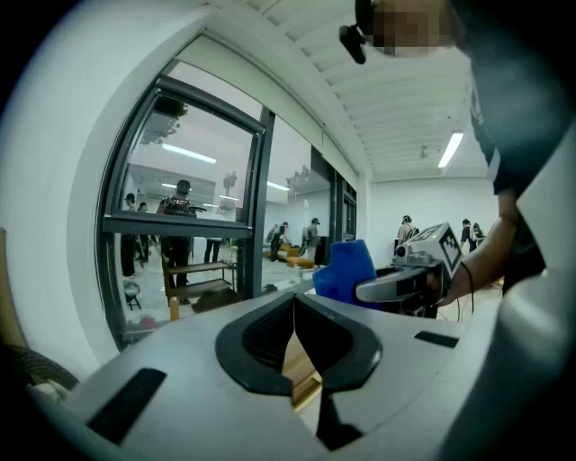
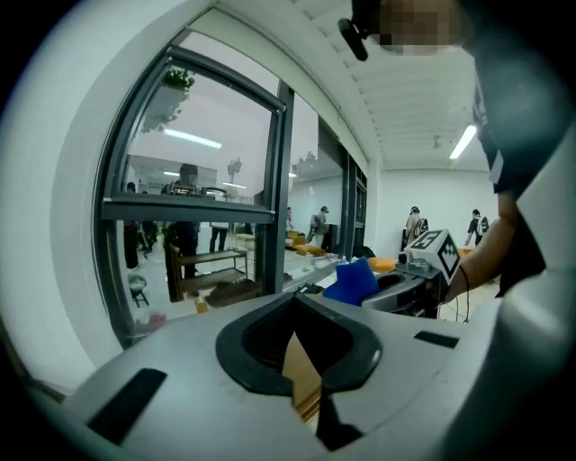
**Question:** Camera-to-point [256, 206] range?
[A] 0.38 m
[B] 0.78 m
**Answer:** B

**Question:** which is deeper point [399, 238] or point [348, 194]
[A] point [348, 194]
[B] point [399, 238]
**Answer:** B

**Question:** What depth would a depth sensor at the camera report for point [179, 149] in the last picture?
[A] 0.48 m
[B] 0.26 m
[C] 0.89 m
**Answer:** A

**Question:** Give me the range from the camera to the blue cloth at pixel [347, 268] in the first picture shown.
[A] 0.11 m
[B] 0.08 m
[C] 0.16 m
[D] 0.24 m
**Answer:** C

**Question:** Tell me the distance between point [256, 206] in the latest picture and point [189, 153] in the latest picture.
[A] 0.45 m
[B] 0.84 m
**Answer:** A

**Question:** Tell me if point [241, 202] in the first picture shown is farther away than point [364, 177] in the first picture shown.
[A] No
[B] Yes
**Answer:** A

